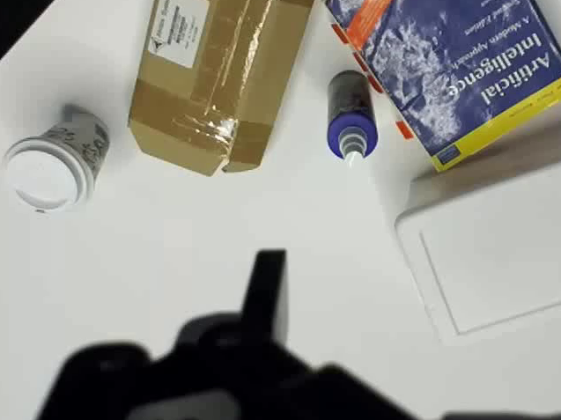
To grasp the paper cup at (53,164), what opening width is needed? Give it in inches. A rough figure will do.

3 in

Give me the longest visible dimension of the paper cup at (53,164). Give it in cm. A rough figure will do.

12 cm

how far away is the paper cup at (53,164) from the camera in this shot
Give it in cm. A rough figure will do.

66 cm

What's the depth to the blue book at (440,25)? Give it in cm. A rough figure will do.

69 cm

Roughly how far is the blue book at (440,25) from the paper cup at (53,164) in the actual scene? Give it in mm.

426 mm

